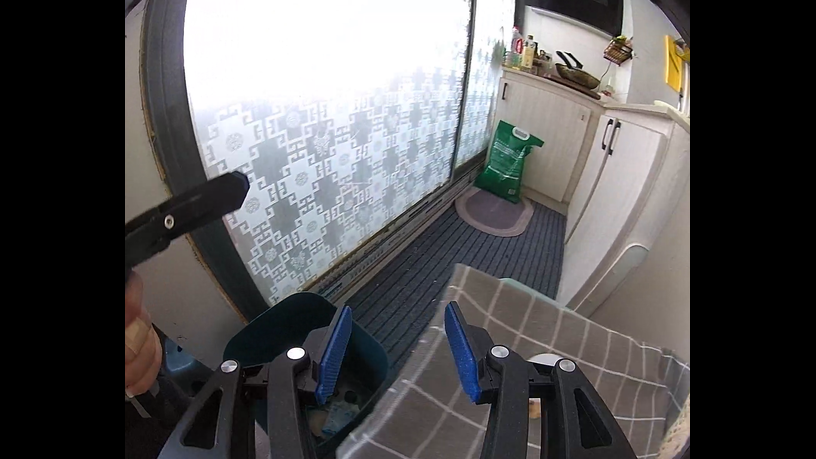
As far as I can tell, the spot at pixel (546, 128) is 1.031 meters from the camera.
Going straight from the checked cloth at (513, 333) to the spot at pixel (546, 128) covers 1.266 meters.
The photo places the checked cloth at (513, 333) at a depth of 0.162 meters.
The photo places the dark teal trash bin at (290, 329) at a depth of 0.375 meters.
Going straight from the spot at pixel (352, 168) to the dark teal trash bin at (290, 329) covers 0.368 meters.
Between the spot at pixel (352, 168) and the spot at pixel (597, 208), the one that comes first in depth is the spot at pixel (352, 168).
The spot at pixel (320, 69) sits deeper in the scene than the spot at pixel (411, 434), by 0.231 meters.
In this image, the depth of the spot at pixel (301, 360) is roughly 0.065 meters.
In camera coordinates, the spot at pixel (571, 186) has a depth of 1.098 meters.
